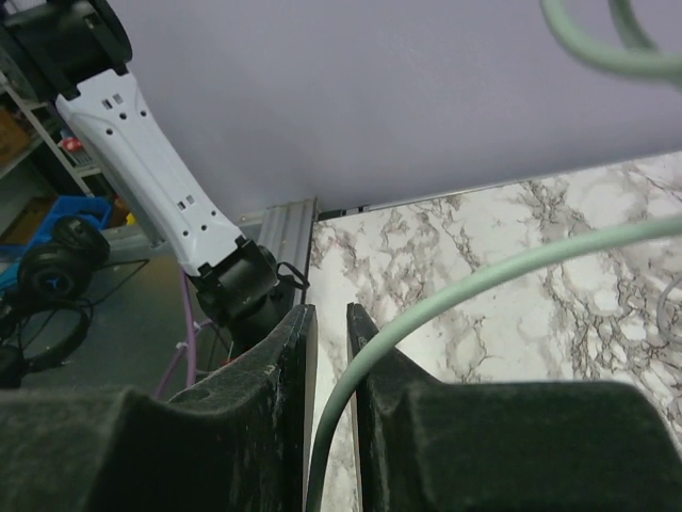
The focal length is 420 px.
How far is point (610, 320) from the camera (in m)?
0.436
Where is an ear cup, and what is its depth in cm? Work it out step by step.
Position in the image: (53, 272)
Edge pixels: (54, 242), (54, 299)
Size in the image = 299 − 242 = 57 px
Actual size ≈ 9.0 cm
Depth = focal length × actual size ÷ size in the image = 420 × 9.0 ÷ 57 = 66.3 cm
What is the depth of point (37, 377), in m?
0.583
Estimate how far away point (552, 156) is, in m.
0.668
